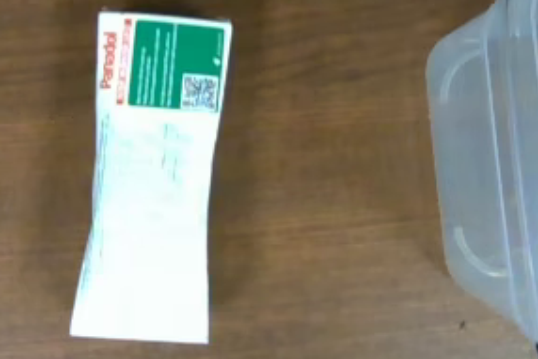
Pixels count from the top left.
From where the picture was taken, the green label is about 23.2cm away.
Width-wise, the green label comes in at 3.4cm.
